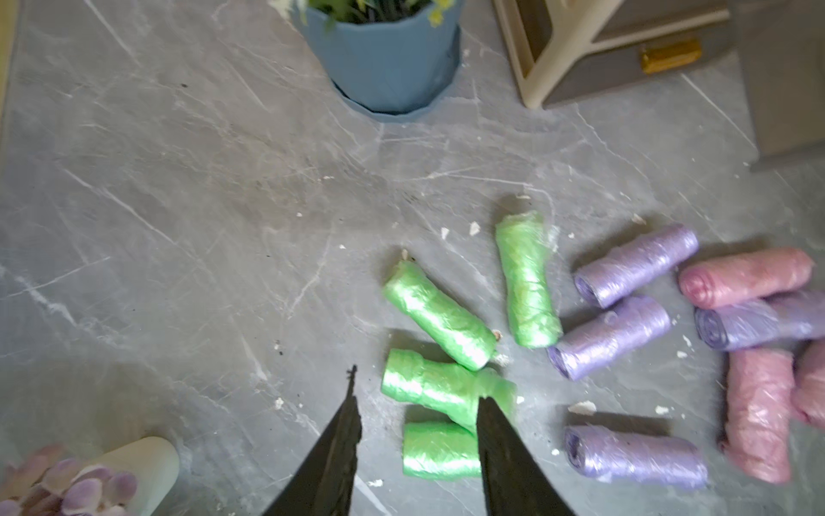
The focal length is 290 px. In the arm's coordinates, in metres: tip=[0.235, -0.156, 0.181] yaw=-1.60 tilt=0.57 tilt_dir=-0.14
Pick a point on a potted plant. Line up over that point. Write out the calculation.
Potted plant: at (385, 45)
Where the gripper would land: (402, 327)
Offset right in the picture: about -0.014 m
Offset up in the picture: about 0.173 m
Picture right, in the arm's axes = (cos(yaw), sin(yaw)) = (cos(-1.60), sin(-1.60)) = (-0.029, -1.000)
Picture up, in the arm's axes = (-sin(yaw), cos(yaw)) = (1.000, -0.029)
Move = offset right * picture right + offset up * picture up = -0.014 * (-0.029, -1.000) + 0.173 * (1.000, -0.029) = (0.173, 0.009) m
Target = tip + move = (0.235, -0.156) + (0.173, 0.009) = (0.408, -0.147) m
Distance to move = sqrt(0.173^2 + 0.009^2) = 0.173 m
Lined up before the move (within 0.02 m)? 0.173 >= 0.02, so no
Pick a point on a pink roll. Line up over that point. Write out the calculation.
Pink roll: at (728, 280)
Where the gripper would land: (402, 327)
Offset right in the picture: about 0.285 m
Offset up in the picture: about 0.040 m
Picture right, in the arm's axes = (cos(yaw), sin(yaw)) = (cos(-1.60), sin(-1.60)) = (-0.029, -1.000)
Picture up, in the arm's axes = (-sin(yaw), cos(yaw)) = (1.000, -0.029)
Move = offset right * picture right + offset up * picture up = 0.285 * (-0.029, -1.000) + 0.040 * (1.000, -0.029) = (0.032, -0.286) m
Target = tip + move = (0.235, -0.156) + (0.032, -0.286) = (0.267, -0.442) m
Distance to move = sqrt(0.032^2 + (-0.286)^2) = 0.288 m
Lined up before the move (within 0.02 m)? 0.288 >= 0.02, so no
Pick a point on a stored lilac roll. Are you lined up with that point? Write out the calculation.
Stored lilac roll: at (637, 262)
Where the gripper would land: (402, 327)
Offset right in the picture: about 0.202 m
Offset up in the picture: about 0.055 m
Picture right, in the arm's axes = (cos(yaw), sin(yaw)) = (cos(-1.60), sin(-1.60)) = (-0.029, -1.000)
Picture up, in the arm's axes = (-sin(yaw), cos(yaw)) = (1.000, -0.029)
Move = offset right * picture right + offset up * picture up = 0.202 * (-0.029, -1.000) + 0.055 * (1.000, -0.029) = (0.049, -0.204) m
Target = tip + move = (0.235, -0.156) + (0.049, -0.204) = (0.284, -0.360) m
Distance to move = sqrt(0.049^2 + (-0.204)^2) = 0.210 m
Lined up (within 0.02 m)? 0.210 >= 0.02, so no
